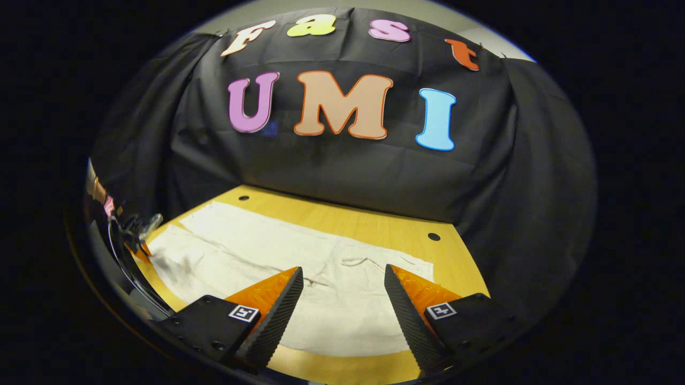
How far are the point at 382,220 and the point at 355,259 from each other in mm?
296

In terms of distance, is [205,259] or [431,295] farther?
[205,259]

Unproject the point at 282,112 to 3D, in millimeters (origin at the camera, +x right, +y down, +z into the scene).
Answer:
(-255, -411, 630)

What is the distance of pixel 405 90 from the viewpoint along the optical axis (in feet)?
1.791

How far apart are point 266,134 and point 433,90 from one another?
0.763 meters

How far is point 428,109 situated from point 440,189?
39.6cm

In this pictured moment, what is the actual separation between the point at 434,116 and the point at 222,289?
95.7 centimetres

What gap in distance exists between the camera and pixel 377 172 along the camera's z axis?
0.699 m

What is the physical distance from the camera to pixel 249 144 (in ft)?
2.298

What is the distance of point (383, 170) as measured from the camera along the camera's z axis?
69.1 cm

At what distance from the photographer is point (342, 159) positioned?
0.698 m

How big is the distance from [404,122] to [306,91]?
16.67 inches

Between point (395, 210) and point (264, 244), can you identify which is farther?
point (395, 210)

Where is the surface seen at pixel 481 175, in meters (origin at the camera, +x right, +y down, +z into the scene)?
(0.673, -0.120, 0.634)

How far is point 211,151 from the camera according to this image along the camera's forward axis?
25.81 inches

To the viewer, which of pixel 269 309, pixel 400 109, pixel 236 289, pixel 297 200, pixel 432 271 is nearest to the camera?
pixel 269 309

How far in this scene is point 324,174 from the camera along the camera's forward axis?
744mm

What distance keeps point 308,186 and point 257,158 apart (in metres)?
0.296

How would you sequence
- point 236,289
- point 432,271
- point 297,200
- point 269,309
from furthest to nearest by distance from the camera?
point 297,200
point 432,271
point 236,289
point 269,309

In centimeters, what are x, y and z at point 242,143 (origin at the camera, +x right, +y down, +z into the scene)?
(-47.8, -29.2, 69.1)

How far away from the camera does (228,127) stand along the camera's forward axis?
0.626m

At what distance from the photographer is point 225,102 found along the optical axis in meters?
0.564

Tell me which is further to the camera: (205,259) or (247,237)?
(247,237)
